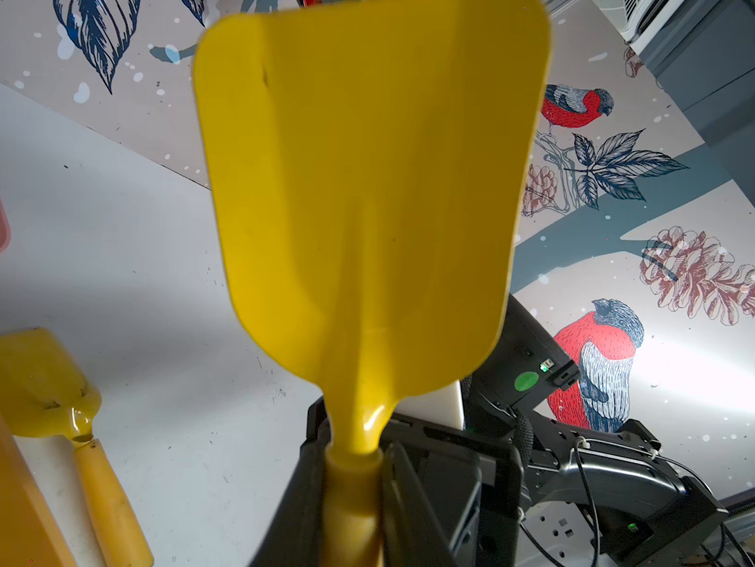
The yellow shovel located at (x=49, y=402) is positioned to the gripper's left.
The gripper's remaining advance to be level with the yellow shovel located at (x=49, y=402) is 10.2 cm.
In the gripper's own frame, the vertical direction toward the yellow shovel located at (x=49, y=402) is down.
